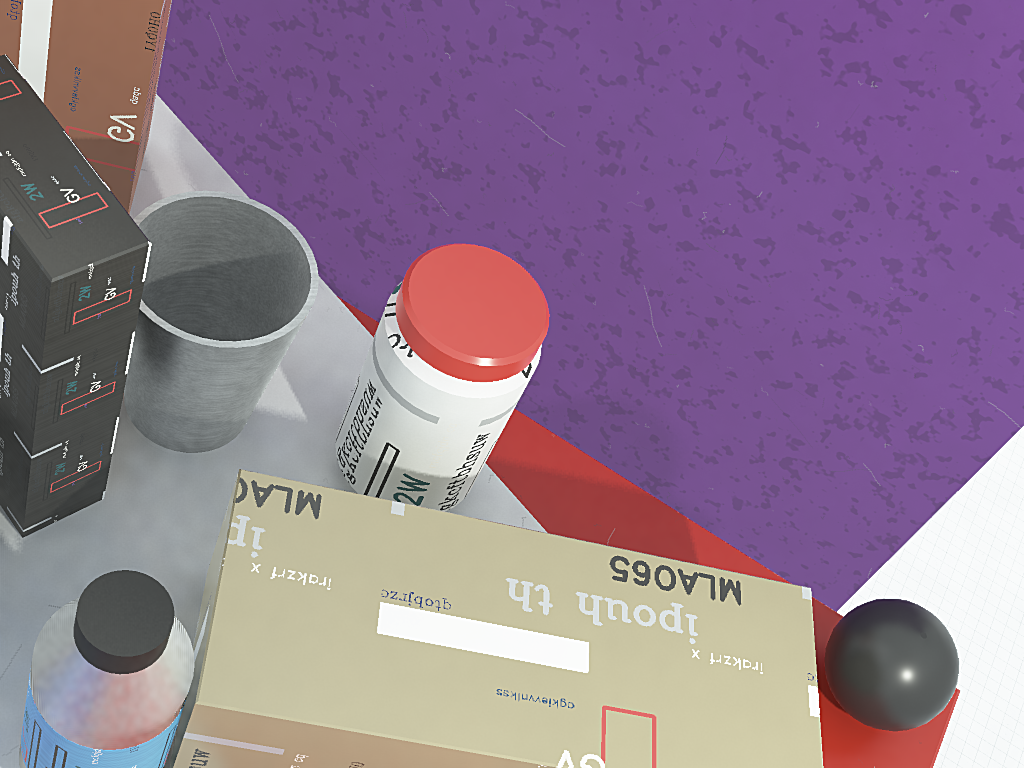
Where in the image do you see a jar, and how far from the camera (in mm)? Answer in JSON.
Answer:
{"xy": [442, 376], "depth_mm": 606}

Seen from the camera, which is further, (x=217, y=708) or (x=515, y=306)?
(x=515, y=306)

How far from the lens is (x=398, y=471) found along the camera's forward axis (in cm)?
65.4

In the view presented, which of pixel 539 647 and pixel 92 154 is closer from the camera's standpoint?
pixel 539 647

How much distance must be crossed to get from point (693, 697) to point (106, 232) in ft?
0.874

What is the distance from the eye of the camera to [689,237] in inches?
38.52

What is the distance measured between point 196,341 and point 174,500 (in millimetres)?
95

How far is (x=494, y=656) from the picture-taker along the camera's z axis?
56.7 centimetres

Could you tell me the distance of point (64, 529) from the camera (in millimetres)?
635

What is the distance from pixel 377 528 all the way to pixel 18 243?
0.165 meters

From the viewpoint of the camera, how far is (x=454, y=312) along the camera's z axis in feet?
1.982

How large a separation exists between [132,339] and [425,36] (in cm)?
46.3

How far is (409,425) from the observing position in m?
0.629

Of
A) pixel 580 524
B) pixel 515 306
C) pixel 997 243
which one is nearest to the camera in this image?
pixel 515 306

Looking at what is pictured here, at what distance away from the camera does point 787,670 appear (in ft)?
1.972

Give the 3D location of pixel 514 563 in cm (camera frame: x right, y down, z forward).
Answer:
(0.1, 6.7, 59.2)

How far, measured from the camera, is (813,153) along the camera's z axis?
895 millimetres

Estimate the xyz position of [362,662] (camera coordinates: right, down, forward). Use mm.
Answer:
(-52, 97, 550)

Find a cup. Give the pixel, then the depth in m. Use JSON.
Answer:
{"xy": [218, 295], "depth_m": 0.674}
